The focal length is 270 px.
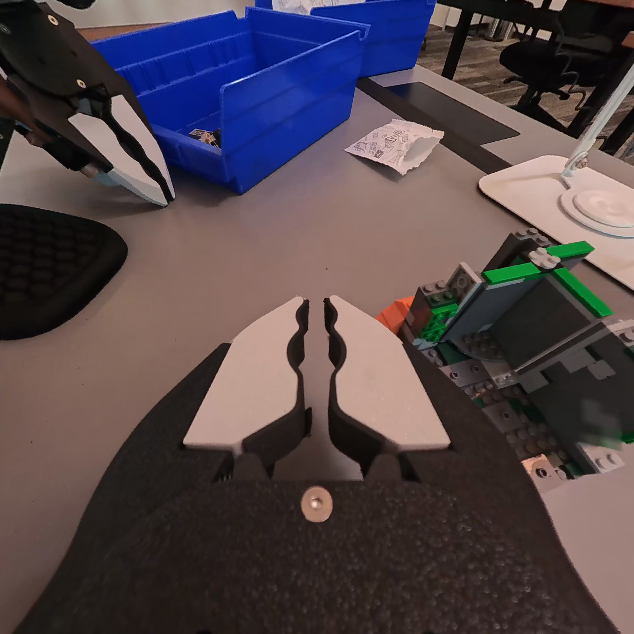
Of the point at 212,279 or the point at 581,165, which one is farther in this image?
the point at 581,165

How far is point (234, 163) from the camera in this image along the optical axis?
10.96 inches

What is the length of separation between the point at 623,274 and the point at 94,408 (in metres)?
0.439

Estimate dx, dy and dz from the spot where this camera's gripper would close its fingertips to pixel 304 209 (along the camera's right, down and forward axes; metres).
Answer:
(-0.014, -0.112, 0.153)

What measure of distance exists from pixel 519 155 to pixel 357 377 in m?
0.467

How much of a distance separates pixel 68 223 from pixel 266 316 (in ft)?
0.874

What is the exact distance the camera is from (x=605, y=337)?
0.128 metres

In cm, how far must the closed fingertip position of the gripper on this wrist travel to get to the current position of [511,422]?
14.5

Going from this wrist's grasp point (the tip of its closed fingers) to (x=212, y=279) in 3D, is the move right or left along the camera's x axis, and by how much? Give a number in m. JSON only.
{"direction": "left", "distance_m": 0.094}

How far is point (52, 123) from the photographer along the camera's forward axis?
209 mm

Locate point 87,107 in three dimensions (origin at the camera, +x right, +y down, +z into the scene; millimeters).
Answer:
(-210, -192, 243)

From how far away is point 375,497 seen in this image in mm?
50

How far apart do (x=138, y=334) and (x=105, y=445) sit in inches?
3.07

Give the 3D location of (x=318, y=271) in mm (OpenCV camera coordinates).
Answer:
(2, -41, 244)

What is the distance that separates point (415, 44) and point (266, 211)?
56.1 cm

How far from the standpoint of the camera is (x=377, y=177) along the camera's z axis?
333 millimetres

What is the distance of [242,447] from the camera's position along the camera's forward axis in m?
0.063

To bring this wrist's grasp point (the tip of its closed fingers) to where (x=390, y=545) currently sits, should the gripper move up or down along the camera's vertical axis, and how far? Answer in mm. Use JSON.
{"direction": "down", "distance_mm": 47}

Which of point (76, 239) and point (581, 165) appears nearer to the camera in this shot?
point (76, 239)

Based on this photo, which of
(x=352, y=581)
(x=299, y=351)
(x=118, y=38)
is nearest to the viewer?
(x=352, y=581)

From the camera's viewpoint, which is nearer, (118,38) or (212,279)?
(212,279)

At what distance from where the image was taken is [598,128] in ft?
0.949

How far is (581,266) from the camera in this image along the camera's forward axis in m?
0.252

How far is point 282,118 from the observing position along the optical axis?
0.984 feet

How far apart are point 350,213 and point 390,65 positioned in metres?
0.492

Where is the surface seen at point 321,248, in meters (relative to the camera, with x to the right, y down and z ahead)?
(0.004, -0.067, 0.262)

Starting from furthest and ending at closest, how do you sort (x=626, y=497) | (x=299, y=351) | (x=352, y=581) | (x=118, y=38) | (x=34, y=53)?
(x=118, y=38) > (x=34, y=53) > (x=626, y=497) > (x=299, y=351) > (x=352, y=581)
